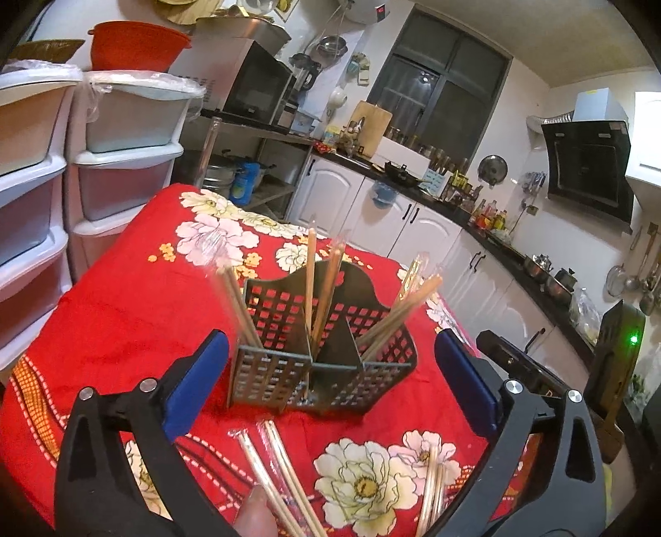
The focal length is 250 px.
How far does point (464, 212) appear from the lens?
193.5cm

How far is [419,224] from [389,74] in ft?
5.131

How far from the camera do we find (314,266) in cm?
22.6

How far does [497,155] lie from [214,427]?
2.622 meters

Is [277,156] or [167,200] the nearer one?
[167,200]

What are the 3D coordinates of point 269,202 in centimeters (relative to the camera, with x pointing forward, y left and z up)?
(173.7, 42.4, 43.3)

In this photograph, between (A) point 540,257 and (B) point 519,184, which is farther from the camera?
(B) point 519,184

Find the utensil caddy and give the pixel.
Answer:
[322, 364]

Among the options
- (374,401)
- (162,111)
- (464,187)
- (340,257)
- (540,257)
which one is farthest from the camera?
(464,187)

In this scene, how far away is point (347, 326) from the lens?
258 millimetres

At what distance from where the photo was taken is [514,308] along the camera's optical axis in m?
0.885

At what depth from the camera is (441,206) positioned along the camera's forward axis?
1740 millimetres

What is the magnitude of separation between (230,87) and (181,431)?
2.643 feet

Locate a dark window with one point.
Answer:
(442, 93)

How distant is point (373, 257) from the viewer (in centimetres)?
68.1

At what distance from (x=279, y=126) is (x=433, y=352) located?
111.0 cm

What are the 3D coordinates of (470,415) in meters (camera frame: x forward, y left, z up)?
(0.073, -0.053, -0.057)

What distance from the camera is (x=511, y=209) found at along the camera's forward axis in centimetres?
186.9

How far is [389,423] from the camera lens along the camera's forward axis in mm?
274
